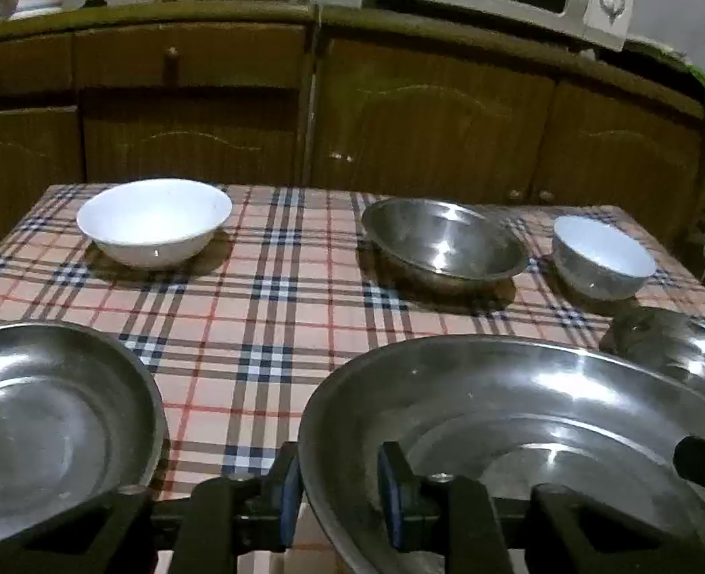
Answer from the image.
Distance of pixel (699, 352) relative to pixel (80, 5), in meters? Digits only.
1.461
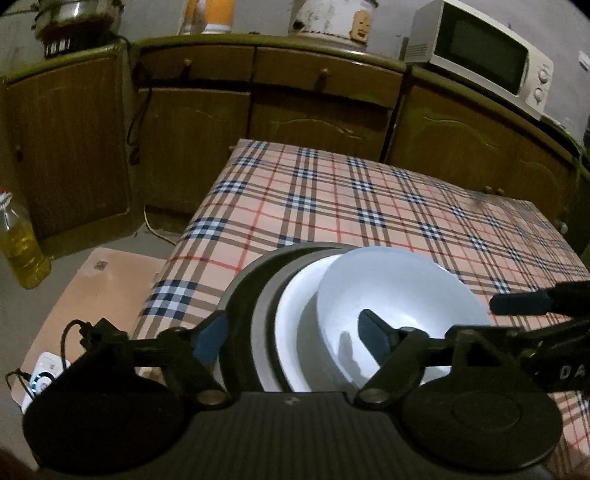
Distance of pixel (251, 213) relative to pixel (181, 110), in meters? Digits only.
0.581
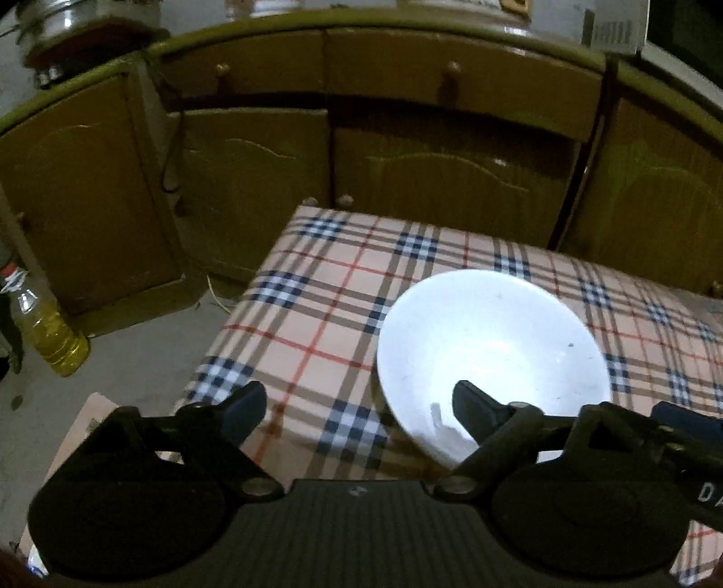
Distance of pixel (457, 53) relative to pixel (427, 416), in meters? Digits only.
0.409
